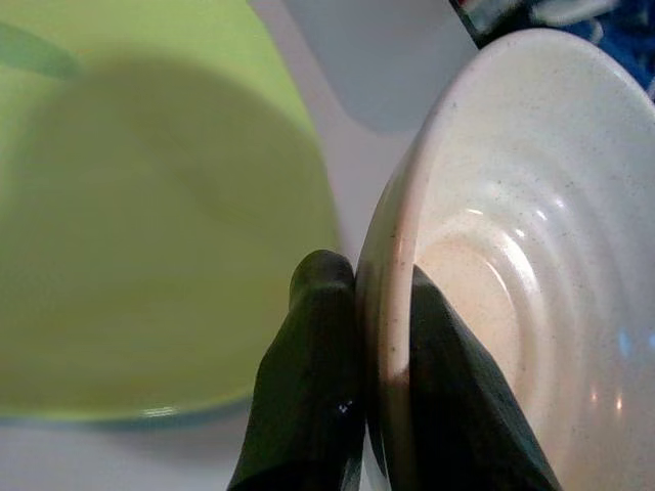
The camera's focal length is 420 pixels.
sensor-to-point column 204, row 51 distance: 0.205 m.
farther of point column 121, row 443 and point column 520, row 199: Point column 520, row 199.
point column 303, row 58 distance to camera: 0.261 m.
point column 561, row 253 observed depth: 0.165 m.
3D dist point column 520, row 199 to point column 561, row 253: 0.030 m.
